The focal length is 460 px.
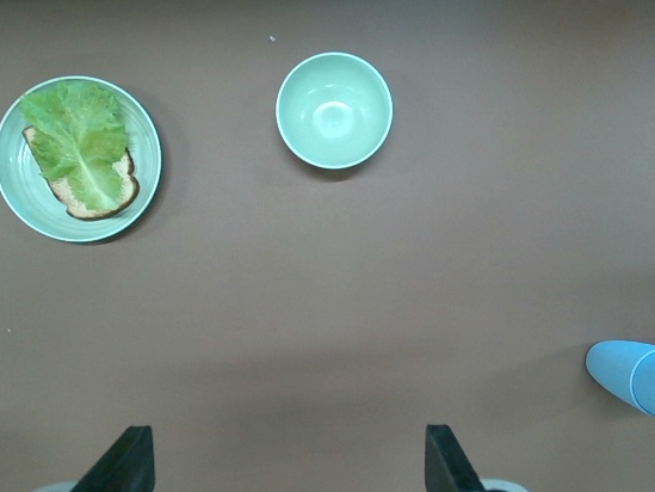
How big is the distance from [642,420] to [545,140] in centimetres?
39.4

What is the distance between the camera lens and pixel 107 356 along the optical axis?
576 millimetres

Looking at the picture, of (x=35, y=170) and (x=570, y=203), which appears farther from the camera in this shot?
(x=570, y=203)

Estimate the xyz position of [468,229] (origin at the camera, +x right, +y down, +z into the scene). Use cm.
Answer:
(18.1, -2.0, 60.0)

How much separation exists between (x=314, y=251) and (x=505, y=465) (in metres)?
0.38

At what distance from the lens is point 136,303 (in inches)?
22.77

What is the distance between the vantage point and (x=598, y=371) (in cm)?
57.3

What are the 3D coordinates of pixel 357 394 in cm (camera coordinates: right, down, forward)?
(3.8, 19.2, 59.0)

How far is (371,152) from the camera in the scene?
54.1 cm

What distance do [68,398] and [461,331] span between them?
510 mm

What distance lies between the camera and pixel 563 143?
23.91 inches

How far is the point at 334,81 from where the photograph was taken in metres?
0.57

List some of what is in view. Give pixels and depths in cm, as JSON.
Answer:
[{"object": "nested cups", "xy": [648, 382], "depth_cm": 48.1}]

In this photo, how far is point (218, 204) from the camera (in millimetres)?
585

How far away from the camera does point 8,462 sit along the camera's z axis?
1.867ft

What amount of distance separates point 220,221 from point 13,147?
0.26 metres
